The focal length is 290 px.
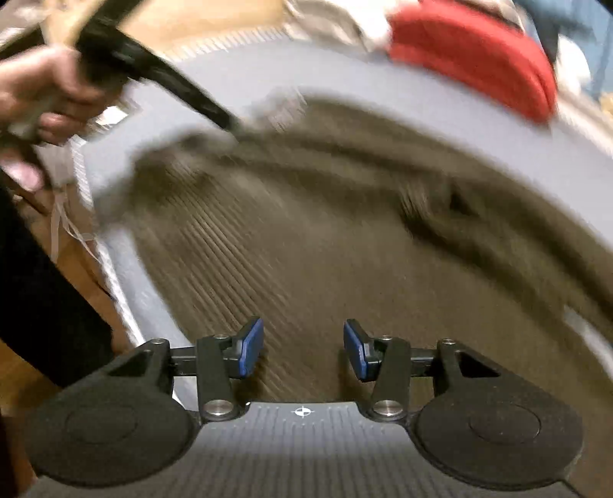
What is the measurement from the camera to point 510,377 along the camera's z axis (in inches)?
2.53

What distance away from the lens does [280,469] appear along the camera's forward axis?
4.5cm

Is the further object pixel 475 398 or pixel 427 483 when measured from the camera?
pixel 475 398

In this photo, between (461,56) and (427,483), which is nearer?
(427,483)

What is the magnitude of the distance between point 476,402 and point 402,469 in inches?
1.12

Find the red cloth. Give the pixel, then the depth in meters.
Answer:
(471,54), 0.571 meters

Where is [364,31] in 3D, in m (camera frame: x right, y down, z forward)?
(0.211, -0.842, 0.778)

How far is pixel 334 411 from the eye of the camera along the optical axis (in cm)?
6.2

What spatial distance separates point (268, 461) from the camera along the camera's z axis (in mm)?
47

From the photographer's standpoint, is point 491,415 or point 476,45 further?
point 476,45

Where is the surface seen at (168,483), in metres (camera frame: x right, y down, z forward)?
(-0.026, 0.041, 0.037)

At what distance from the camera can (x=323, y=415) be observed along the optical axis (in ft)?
0.201

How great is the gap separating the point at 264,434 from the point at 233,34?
4.774 feet

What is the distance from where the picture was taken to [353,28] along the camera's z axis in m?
0.806

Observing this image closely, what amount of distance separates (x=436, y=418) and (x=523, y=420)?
0.024m

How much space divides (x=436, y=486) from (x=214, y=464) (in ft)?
0.141

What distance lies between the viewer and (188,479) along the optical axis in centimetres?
4.0

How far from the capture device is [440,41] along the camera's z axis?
612 mm
